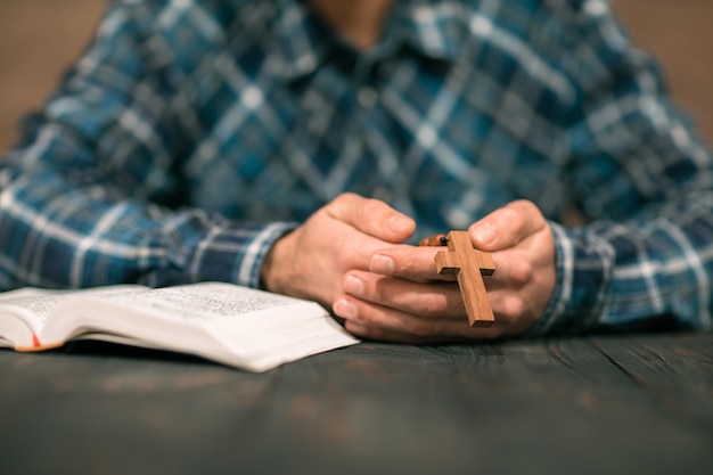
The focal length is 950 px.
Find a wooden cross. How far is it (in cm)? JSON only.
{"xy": [466, 273], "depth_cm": 61.9}
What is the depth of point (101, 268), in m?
0.812
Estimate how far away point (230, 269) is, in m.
0.757
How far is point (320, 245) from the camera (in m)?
0.705
